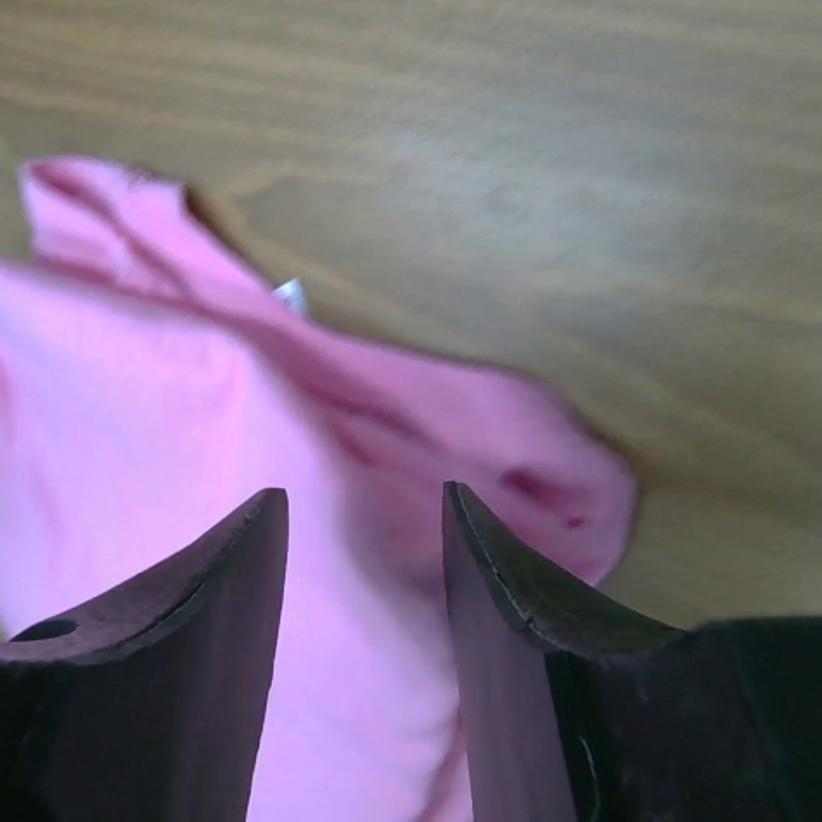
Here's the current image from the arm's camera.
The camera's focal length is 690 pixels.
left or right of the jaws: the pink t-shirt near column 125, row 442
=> Left
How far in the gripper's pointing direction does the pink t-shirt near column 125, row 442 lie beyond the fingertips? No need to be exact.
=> 7 cm
